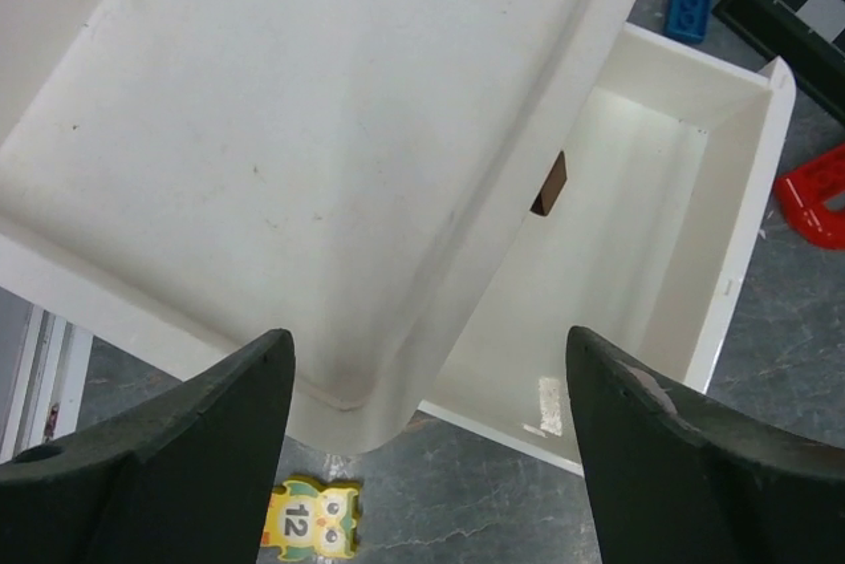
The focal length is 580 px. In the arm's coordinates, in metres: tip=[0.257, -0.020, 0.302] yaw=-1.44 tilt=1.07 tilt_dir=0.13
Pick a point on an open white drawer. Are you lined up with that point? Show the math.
Open white drawer: pixel (751, 203)
Where the gripper would land if lowered straight down: (426, 350)
Offset right in the image ~ 0.176 m
Offset up in the image ~ 0.084 m
Image right, in the arm's axes = (cos(yaw), sin(yaw)) = (cos(-1.44), sin(-1.44)) = (0.130, -0.991)
Image up, in the arm's axes = (-sin(yaw), cos(yaw)) = (0.991, 0.130)
Move = offset right * image right + offset up * image up = 0.176 * (0.130, -0.991) + 0.084 * (0.991, 0.130) = (0.106, -0.163) m
Target = tip + move = (0.257, -0.020) + (0.106, -0.163) = (0.363, -0.183) m
Length of the move = sqrt(0.106**2 + (-0.163)**2) = 0.194 m
Lined up (within 0.02 m)? 0.194 >= 0.02, so no
